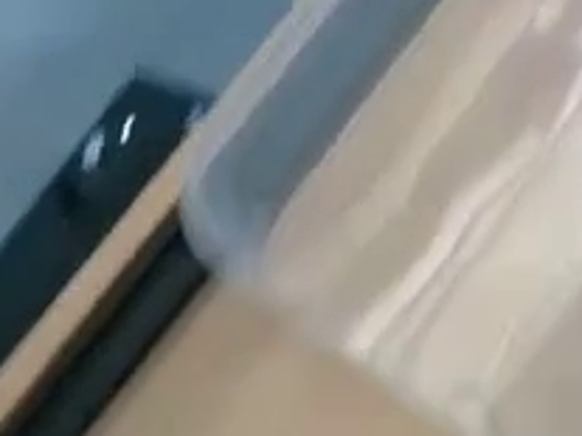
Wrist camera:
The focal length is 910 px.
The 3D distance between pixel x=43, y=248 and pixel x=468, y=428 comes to 45.7 centimeters.
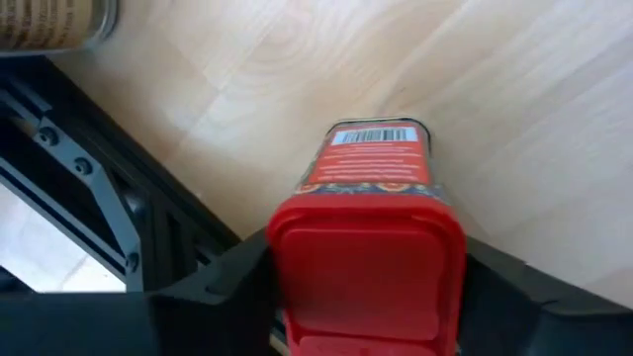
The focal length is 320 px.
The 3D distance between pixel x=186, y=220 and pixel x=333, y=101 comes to 10.0 centimeters.
